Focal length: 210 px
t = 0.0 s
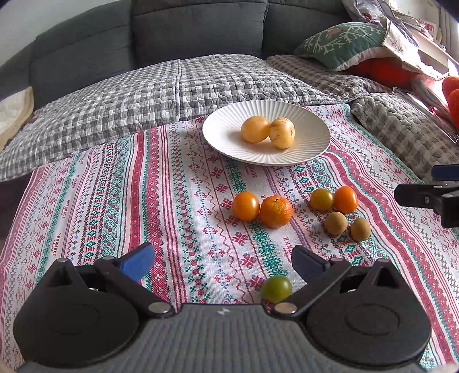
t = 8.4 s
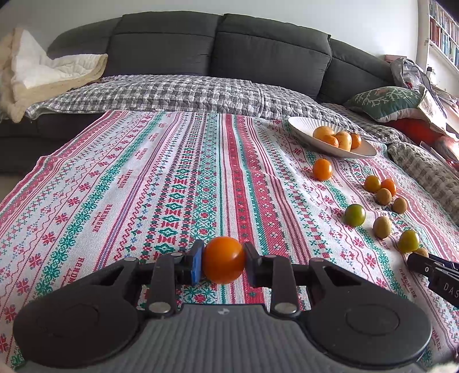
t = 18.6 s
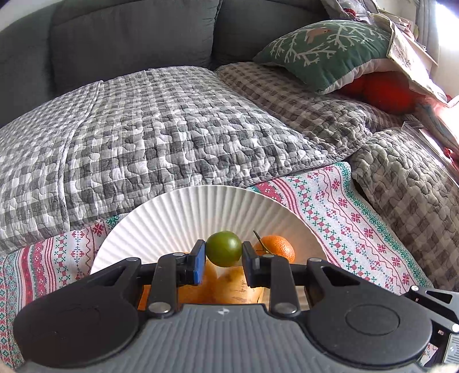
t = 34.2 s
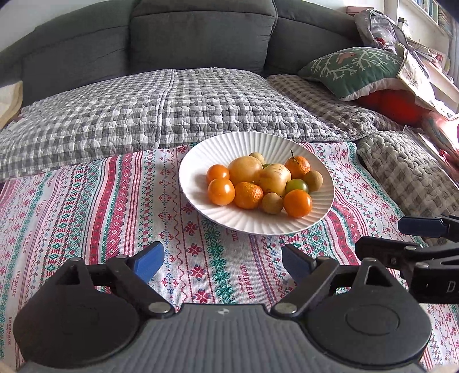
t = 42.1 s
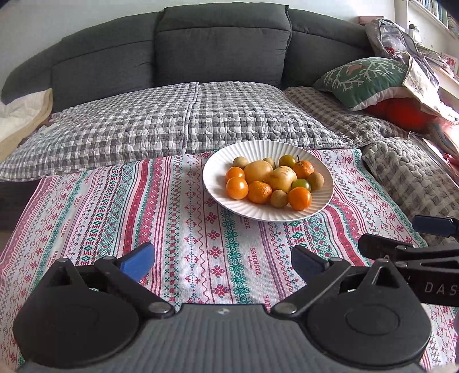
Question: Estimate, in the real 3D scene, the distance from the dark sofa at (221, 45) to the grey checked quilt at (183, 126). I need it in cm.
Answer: 56.5 cm.

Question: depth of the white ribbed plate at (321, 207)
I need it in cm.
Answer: 27.4 cm.

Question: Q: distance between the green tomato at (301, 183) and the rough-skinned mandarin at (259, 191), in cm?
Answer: 6.7 cm.

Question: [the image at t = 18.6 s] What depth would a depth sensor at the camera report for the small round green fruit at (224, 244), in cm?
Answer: 14.5 cm.

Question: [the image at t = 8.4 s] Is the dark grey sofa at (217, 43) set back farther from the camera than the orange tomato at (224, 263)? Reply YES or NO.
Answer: YES.

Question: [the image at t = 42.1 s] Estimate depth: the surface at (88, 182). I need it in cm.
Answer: 39.2 cm.

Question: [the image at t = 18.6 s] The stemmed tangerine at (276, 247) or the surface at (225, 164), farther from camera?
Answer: The surface at (225, 164).

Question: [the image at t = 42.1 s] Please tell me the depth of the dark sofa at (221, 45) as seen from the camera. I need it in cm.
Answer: 73.6 cm.

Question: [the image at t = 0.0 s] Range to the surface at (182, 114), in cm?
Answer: 43.0 cm.

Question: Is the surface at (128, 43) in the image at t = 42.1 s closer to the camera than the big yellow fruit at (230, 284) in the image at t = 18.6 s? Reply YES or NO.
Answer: NO.

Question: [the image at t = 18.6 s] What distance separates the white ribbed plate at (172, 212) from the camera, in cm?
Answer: 21.8 cm.

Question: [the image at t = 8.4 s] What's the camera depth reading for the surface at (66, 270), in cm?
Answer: 13.0 cm.

